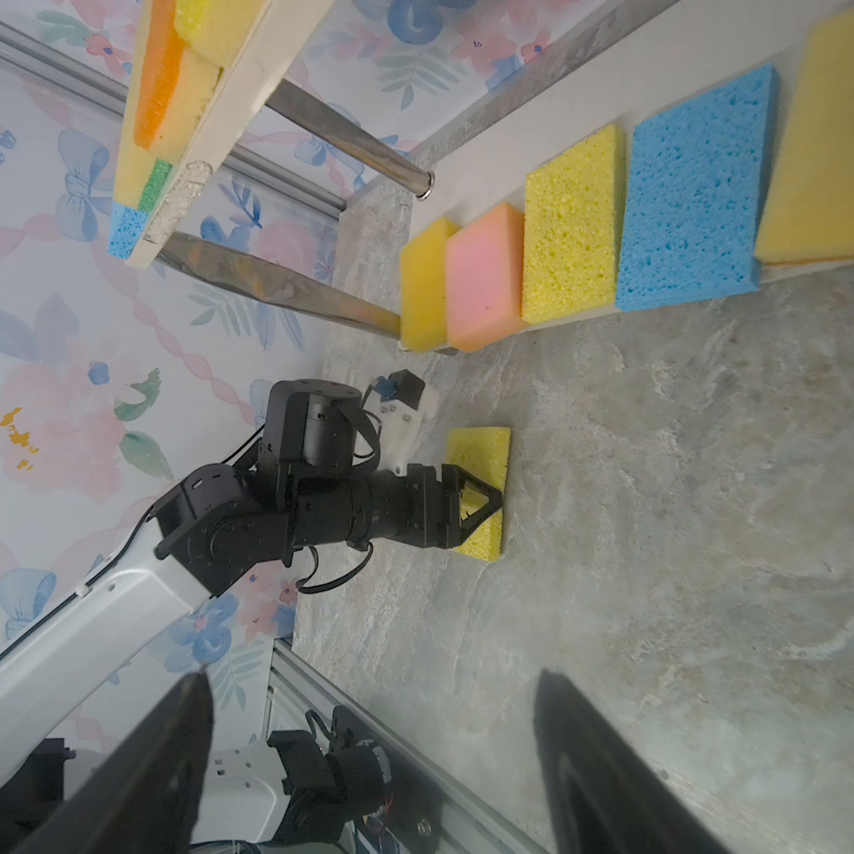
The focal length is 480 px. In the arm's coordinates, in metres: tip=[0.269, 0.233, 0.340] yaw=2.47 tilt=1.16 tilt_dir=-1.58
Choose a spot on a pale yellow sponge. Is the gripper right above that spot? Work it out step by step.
Pale yellow sponge: at (576, 188)
Going straight down, the gripper lands at: (823, 637)
Offset right in the image: about -0.051 m
Offset up in the image: about 0.297 m
Image right, in the arm's axes = (cos(yaw), sin(yaw)) = (cos(2.47), sin(2.47)) = (-0.783, 0.622)
Image up, in the arm's axes = (-sin(yaw), cos(yaw)) = (-0.622, -0.783)
Move = offset right * image right + offset up * image up = -0.051 * (-0.783, 0.622) + 0.297 * (-0.622, -0.783) = (-0.145, -0.264) m
New position = tip + move = (0.269, 0.233) + (-0.145, -0.264) = (0.124, -0.031) m
Length of the move = sqrt((-0.145)^2 + (-0.264)^2) = 0.301 m
Lined up (within 0.02 m)? 0.301 >= 0.02, so no
